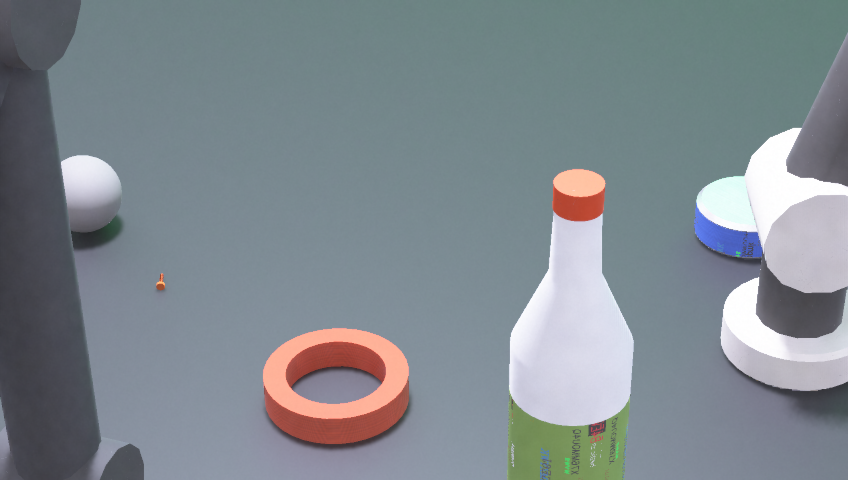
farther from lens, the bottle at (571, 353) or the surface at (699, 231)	The surface at (699, 231).
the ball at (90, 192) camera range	1.48 metres.
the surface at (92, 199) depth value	1.48 metres.
